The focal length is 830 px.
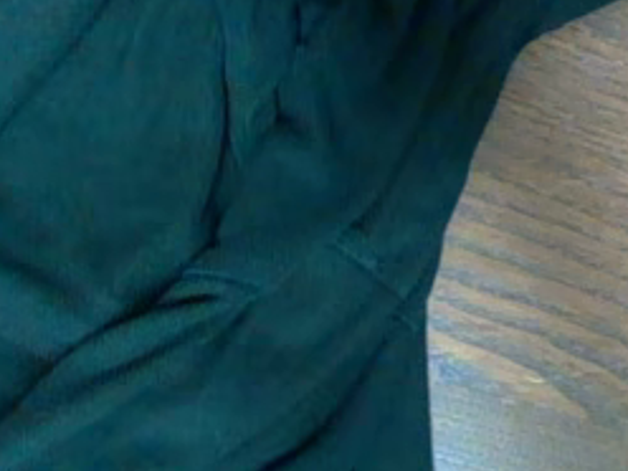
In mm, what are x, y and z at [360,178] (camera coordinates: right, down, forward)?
(17, -19, 288)

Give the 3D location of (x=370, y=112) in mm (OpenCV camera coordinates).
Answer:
(21, -42, 291)

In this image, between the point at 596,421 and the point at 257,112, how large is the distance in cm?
16.8

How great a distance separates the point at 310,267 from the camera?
0.286 m

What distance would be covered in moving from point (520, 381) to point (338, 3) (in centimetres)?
15.2

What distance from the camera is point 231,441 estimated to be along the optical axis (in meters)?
0.289

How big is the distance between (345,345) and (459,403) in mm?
50

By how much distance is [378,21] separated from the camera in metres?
0.293

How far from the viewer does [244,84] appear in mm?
299

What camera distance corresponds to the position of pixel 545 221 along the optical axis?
30.4cm

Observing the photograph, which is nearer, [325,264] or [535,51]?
[325,264]

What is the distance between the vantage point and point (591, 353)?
0.981ft

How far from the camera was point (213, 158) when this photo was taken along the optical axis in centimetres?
29.7

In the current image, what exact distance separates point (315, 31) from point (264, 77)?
24 mm

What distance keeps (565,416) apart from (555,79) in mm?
129

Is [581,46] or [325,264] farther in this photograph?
[581,46]

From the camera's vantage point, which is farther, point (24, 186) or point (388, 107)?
point (24, 186)

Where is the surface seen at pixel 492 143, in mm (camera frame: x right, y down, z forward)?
(68, -35, 308)

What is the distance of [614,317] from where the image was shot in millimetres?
299

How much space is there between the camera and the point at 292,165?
0.959 ft

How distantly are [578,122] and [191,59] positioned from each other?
142mm
